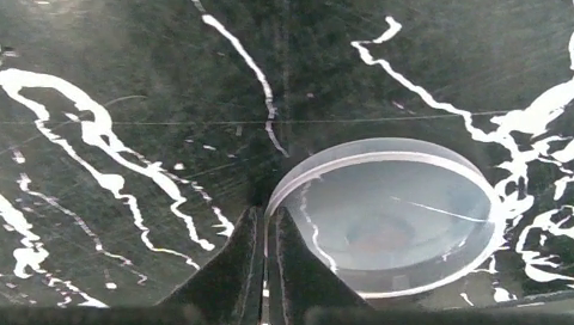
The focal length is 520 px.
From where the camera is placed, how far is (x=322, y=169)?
13.5cm

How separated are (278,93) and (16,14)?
5.9 centimetres

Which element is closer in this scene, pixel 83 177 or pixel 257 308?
pixel 257 308

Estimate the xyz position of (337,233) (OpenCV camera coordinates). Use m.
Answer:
(0.015, 0.021, 0.157)

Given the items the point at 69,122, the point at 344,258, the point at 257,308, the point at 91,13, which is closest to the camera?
the point at 257,308

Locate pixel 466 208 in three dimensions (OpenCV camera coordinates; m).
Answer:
(0.050, 0.013, 0.146)

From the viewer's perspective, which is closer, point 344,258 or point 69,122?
point 69,122

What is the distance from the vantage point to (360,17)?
10.4 cm

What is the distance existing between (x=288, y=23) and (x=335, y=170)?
4.5cm

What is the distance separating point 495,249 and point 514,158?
0.128 feet

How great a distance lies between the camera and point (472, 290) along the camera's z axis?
0.179 metres

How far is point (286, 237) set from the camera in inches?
4.64

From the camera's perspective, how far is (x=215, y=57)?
0.113 metres

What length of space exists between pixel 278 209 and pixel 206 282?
5.2cm

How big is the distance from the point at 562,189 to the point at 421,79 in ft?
0.186

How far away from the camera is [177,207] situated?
0.152 meters

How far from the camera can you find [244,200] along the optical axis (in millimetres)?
148

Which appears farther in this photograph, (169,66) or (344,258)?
(344,258)

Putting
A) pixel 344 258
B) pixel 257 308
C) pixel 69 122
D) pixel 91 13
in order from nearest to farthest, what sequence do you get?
pixel 257 308 → pixel 91 13 → pixel 69 122 → pixel 344 258

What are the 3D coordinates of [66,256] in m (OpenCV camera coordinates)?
(-0.075, 0.032, 0.174)

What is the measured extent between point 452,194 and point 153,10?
0.298 feet

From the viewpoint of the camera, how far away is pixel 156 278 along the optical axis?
18.2 cm

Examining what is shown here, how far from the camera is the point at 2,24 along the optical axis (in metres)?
0.108
